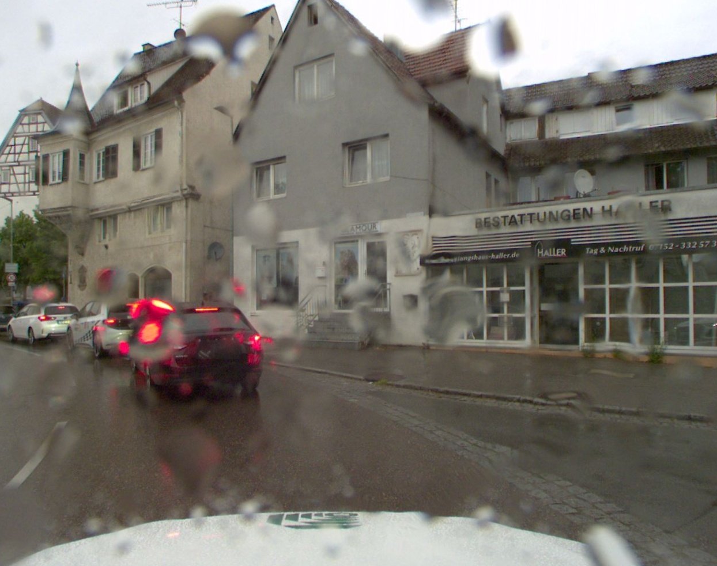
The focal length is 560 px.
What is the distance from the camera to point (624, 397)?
8.44 m

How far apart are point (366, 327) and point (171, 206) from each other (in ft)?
37.5

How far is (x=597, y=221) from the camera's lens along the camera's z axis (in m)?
13.9

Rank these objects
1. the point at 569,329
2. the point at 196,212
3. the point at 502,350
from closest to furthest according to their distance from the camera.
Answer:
the point at 502,350 → the point at 569,329 → the point at 196,212

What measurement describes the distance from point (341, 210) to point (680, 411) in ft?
38.4

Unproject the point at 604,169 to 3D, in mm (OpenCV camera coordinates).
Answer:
(9586, -4409, 23313)

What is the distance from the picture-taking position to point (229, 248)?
77.7 ft

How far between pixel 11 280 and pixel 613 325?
3753cm

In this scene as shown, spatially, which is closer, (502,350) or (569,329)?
(502,350)

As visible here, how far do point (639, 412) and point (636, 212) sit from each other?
7038 mm

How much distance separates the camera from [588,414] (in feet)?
25.6

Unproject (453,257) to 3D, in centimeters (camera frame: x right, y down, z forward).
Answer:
(245, -68, 1525)

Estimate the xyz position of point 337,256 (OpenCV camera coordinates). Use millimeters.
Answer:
(-756, -830, 17975)

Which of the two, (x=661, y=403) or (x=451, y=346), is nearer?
(x=661, y=403)

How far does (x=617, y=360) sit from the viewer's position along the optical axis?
12946 millimetres

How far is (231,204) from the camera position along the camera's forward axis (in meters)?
19.9

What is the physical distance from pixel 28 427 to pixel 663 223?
44.9ft

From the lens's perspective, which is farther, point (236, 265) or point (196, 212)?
point (196, 212)

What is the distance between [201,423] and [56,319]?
13021 millimetres

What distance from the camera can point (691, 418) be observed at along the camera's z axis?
7517mm

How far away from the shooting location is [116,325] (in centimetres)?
1374

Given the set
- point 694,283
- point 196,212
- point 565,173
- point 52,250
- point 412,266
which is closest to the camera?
point 694,283

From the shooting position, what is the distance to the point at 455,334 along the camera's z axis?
1575 cm
